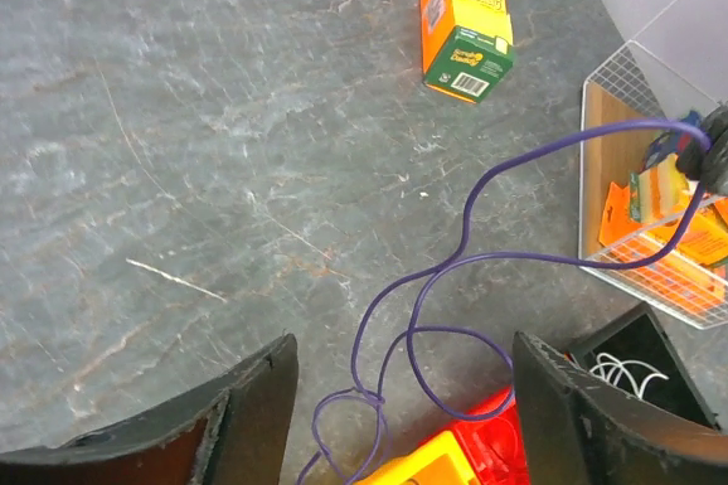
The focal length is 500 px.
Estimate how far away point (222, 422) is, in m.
0.09
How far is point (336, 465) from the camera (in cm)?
34.2
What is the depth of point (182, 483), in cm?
7.4
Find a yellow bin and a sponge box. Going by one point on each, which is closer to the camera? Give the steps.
Yellow bin: pixel (432, 484), depth: about 32.6 cm
Sponge box: pixel (466, 24), depth: about 48.0 cm
Comparison: 32.6 < 48.0
Closer: yellow bin
